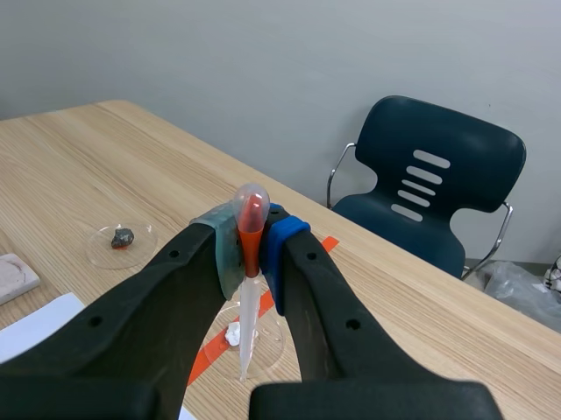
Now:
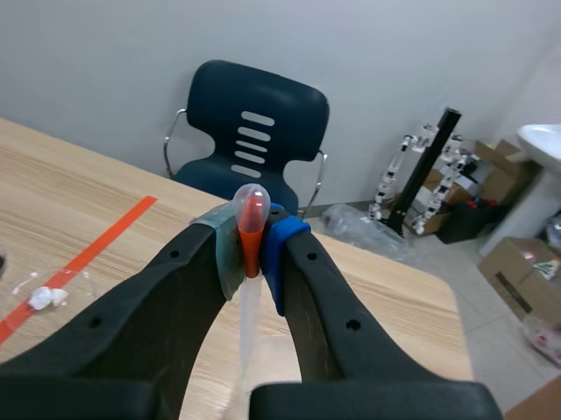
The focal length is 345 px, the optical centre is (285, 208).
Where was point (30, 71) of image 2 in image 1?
[227, 102]
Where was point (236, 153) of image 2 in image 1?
[399, 192]
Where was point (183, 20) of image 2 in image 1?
[367, 56]
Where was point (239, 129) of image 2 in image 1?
[408, 168]
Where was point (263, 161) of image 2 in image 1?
[428, 204]
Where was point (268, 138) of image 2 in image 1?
[439, 181]
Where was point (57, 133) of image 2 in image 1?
[236, 156]
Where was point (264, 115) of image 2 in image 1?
[439, 155]
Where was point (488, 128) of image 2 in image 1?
out of view
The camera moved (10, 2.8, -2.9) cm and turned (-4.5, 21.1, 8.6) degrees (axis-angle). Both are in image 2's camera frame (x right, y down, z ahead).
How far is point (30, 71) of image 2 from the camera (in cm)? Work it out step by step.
Same point in image 1: (227, 102)
Lens distortion: too large to triangulate
Depth by eye: about 94.6 cm
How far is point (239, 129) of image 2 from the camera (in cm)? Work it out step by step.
Same point in image 1: (408, 168)
Lens distortion: small
Corrected for the turn = (408, 168) rotated by (4.5, -21.1, -8.6) degrees = (268, 135)
Disparity in x = 268 - 239 = 29 px
Pixels from centre = 268 - 285 = -17 px
Depth = (focal length * move right - pixels from centre * move ahead) / disparity = (345 * 10 - (-17) * (-2.9)) / 29 = (3450 - 49.3) / 29 = 3400.7 / 29 = 117.3 cm
